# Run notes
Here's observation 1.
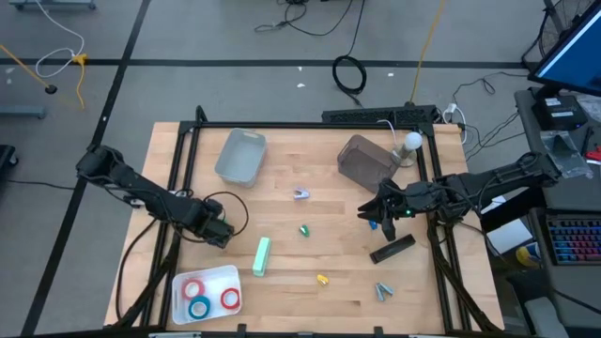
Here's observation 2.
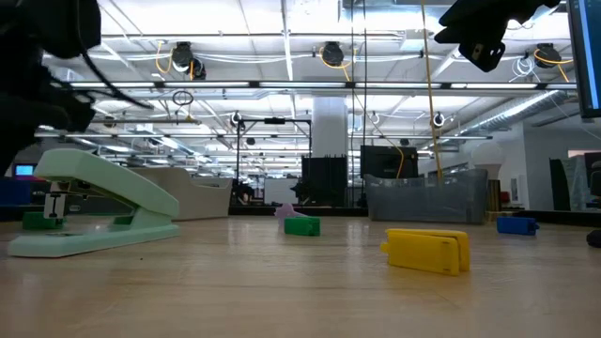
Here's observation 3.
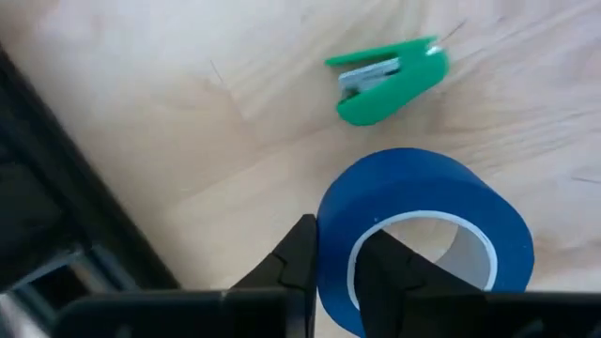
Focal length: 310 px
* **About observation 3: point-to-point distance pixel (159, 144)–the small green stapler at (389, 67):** 10.8 cm
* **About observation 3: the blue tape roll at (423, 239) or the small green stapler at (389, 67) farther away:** the blue tape roll
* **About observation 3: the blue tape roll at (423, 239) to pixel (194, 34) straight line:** 13.3 cm
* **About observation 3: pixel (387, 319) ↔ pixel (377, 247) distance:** 1.7 cm
